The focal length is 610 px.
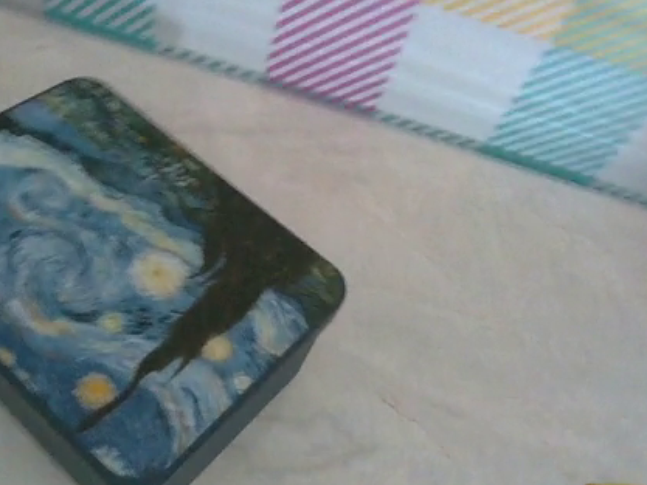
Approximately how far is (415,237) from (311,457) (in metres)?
0.161

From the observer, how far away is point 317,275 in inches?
10.20

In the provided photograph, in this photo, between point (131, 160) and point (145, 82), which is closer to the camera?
point (131, 160)

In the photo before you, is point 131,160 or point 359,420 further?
point 359,420

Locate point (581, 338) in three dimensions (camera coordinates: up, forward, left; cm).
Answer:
(-5.8, 37.7, -15.3)

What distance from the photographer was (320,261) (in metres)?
0.264

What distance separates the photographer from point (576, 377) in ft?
1.178

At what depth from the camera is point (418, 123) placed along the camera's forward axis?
47.2 cm

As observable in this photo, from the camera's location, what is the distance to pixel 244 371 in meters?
0.225

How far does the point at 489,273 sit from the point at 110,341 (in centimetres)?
25.1

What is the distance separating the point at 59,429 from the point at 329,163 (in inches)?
10.38

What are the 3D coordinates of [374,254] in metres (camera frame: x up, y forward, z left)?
(-0.008, 0.375, -0.030)

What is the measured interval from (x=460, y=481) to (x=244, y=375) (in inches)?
5.57

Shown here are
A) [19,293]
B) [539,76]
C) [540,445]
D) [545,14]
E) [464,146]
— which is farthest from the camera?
[464,146]

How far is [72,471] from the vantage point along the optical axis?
23.9 cm

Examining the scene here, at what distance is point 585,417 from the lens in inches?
13.52

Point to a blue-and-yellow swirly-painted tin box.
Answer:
(92, 324)

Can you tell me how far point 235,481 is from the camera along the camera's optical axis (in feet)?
0.890
